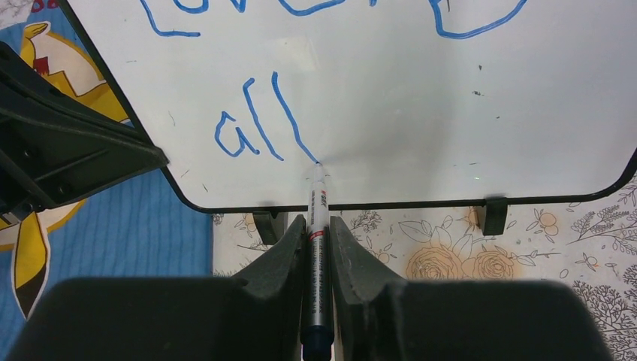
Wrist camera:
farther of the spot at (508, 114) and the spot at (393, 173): the spot at (393, 173)
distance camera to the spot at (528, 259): 9.0 inches
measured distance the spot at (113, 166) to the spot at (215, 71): 4.3 inches
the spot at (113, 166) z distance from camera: 8.7 inches
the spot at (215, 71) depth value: 6.9 inches
